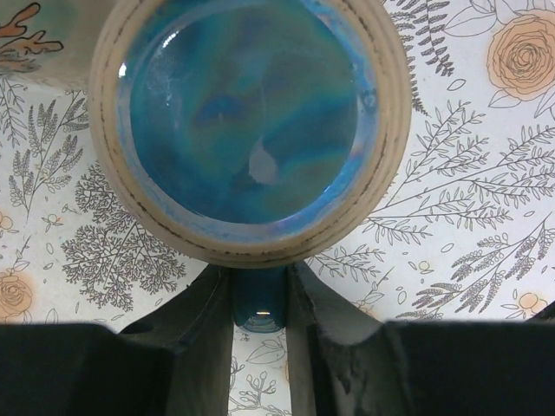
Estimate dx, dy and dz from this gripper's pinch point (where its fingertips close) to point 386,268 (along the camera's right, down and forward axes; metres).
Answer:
(0.071, 0.016, 0.075)

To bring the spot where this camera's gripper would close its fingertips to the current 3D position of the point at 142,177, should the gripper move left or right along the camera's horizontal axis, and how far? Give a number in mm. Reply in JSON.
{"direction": "left", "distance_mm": 28}

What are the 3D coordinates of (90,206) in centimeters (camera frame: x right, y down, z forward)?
(-11.1, -0.1, 21.7)

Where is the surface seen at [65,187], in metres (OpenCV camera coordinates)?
(-0.124, -0.012, 0.214)

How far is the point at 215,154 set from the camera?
0.311 feet

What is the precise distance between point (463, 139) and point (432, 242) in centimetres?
5.9

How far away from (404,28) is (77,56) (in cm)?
15.5

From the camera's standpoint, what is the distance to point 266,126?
3.65 inches

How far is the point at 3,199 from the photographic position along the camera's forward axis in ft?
0.709

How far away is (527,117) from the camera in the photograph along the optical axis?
20.1 cm

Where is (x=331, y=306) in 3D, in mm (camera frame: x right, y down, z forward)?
(13, 23, 88)

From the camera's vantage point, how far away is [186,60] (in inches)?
3.49

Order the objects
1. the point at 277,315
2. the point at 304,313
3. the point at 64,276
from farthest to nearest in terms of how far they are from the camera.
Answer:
1. the point at 64,276
2. the point at 277,315
3. the point at 304,313

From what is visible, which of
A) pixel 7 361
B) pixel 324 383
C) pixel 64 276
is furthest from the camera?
pixel 64 276

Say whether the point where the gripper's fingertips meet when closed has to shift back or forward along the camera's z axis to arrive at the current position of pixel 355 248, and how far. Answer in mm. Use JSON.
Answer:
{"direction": "forward", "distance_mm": 72}

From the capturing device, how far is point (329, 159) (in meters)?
0.094

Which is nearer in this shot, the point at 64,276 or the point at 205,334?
the point at 205,334

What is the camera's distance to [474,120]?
7.96 inches

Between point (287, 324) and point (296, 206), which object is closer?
point (296, 206)

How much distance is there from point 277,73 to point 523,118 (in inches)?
6.76

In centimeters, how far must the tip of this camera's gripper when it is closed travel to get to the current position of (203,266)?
8.7

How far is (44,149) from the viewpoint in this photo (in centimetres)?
20.8

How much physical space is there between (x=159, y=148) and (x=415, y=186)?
15.8 cm

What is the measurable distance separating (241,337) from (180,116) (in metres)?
0.180

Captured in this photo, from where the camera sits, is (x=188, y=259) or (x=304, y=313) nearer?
(x=304, y=313)

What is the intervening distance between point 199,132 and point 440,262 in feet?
0.592

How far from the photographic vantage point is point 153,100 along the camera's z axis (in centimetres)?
9.1
